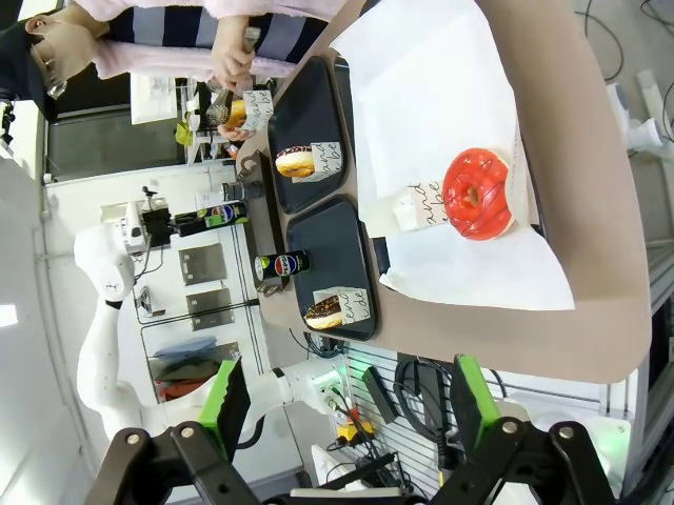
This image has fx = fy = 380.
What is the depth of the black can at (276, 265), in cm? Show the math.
Actual size: about 12.4 cm
Endpoints: (255, 269), (310, 261)
Size in pixels = sqrt((310 - 255)^2 + (269 - 261)^2) = 56 px
Distance = focal length * actual size / size in pixels = 380 * 12.4 / 56 = 84.1 cm
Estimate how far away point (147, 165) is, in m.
3.360
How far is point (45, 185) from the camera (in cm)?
284.8
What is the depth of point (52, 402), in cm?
251.9
